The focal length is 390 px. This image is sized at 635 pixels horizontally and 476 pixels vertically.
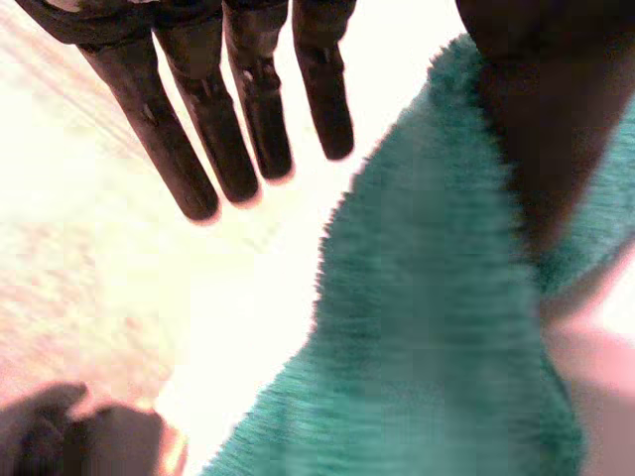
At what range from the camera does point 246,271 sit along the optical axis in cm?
62.5

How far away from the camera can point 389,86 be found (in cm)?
75.7

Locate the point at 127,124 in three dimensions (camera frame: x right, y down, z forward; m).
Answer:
(-0.279, -0.171, 0.566)

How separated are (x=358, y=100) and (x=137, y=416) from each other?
618 millimetres

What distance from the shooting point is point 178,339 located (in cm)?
57.9

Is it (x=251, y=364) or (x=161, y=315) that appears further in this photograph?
(x=161, y=315)

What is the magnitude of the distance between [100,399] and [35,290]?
0.564 ft

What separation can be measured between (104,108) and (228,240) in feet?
0.848

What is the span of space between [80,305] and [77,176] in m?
0.180

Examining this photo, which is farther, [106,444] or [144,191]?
[144,191]

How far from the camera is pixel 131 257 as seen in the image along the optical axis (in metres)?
0.559

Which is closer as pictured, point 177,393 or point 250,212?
point 177,393

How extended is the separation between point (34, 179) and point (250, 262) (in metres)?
0.315

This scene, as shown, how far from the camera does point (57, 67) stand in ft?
1.744

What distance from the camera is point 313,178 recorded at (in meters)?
0.683

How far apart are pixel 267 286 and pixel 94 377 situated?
0.915 feet

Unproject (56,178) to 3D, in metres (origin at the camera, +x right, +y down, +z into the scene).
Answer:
(-0.357, -0.086, 0.524)

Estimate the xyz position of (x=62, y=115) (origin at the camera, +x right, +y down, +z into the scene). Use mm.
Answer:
(-353, -174, 532)

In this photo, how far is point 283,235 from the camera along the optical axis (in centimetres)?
62.2

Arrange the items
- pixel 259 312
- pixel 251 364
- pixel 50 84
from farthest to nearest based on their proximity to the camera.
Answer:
pixel 50 84, pixel 259 312, pixel 251 364

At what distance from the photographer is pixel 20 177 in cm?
50.8

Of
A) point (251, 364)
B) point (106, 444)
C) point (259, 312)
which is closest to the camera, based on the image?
point (106, 444)

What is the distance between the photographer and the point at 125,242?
556 millimetres
